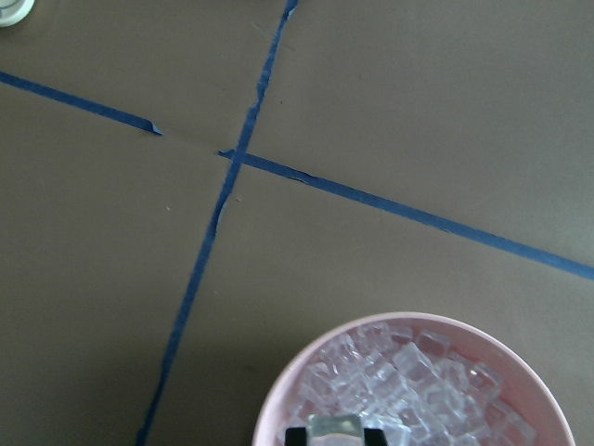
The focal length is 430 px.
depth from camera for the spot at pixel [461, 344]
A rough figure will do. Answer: About 31 cm from the camera.
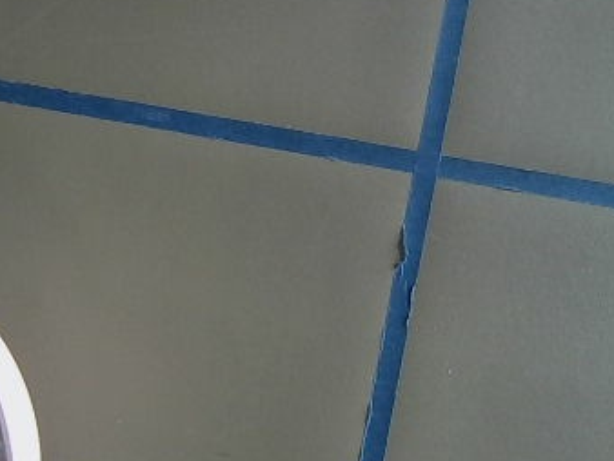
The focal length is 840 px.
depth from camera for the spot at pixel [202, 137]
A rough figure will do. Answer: About 37 cm from the camera.
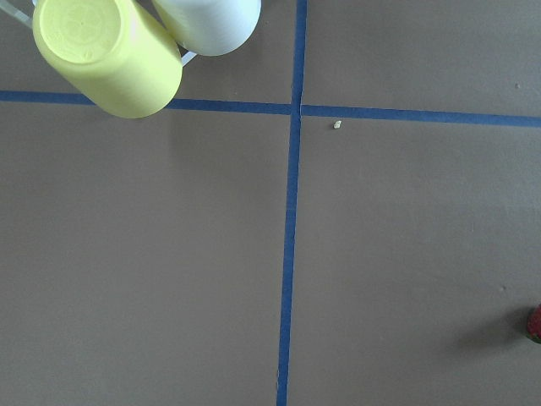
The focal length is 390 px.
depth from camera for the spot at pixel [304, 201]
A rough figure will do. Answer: About 37 cm from the camera.
